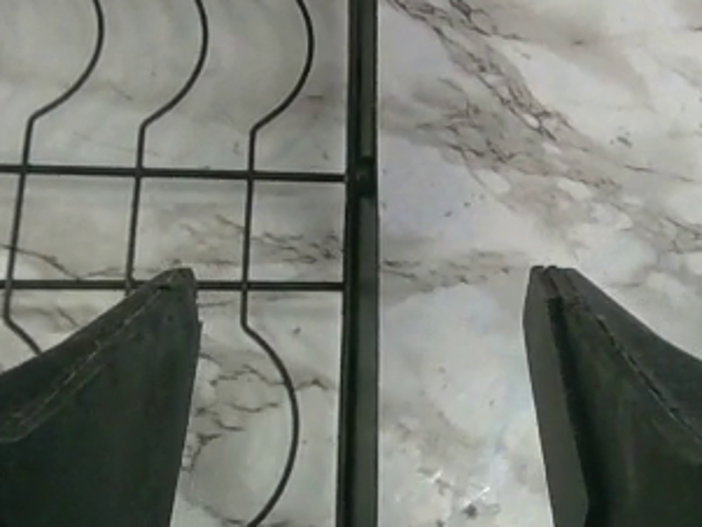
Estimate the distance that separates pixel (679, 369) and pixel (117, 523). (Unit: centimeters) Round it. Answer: Approximately 7 centimeters
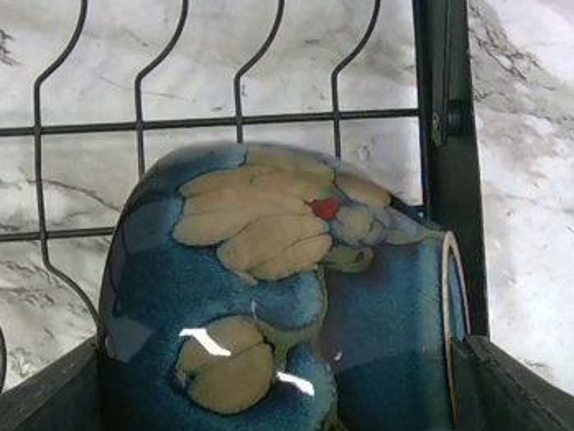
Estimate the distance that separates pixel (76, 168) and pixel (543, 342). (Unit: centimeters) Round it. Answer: Approximately 20 centimeters
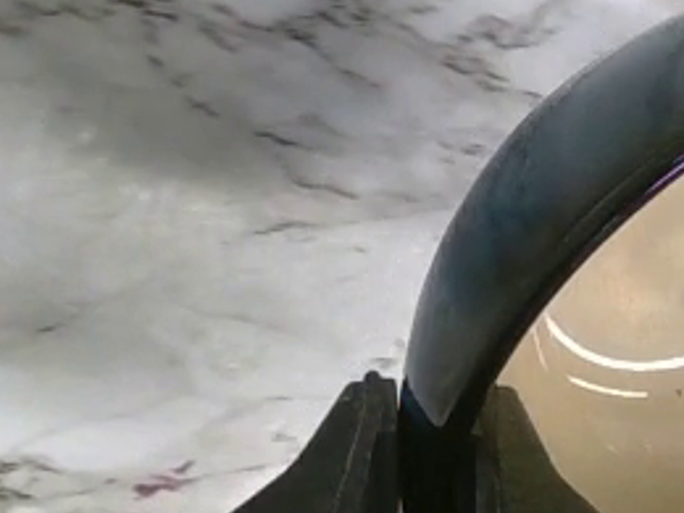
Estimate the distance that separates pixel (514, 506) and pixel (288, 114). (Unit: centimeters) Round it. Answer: Approximately 14 centimeters
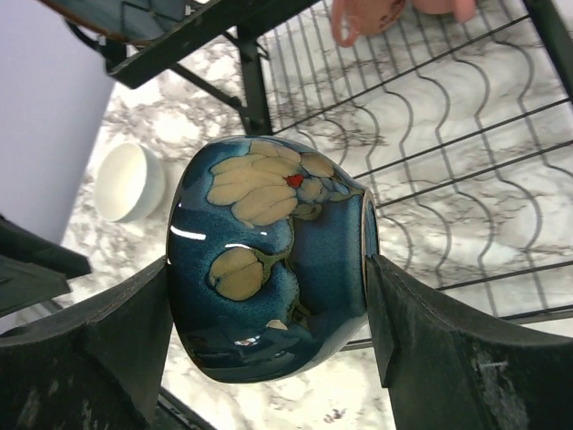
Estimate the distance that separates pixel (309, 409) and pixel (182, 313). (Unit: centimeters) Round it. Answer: Approximately 31 centimeters
